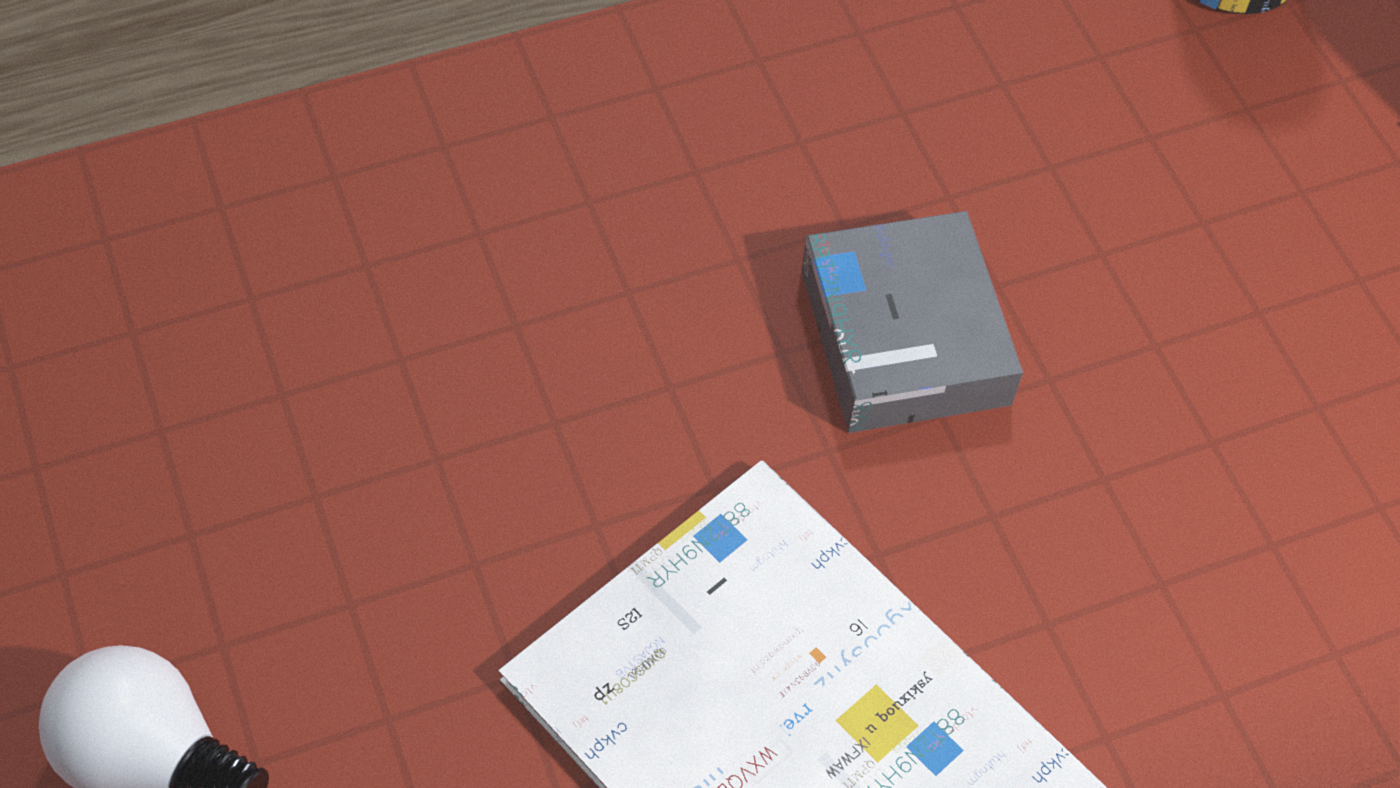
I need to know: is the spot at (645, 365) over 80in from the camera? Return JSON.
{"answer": false}

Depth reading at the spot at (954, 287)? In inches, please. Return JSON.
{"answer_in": 33.5}

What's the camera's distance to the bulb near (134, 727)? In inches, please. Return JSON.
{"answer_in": 28.1}

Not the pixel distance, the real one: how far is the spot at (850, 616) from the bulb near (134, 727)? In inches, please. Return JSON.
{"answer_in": 10.7}

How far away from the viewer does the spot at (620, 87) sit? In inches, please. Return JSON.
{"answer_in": 36.9}

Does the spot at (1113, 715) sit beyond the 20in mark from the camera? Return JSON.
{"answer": true}

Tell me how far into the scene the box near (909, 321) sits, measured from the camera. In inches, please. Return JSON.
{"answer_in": 33.2}

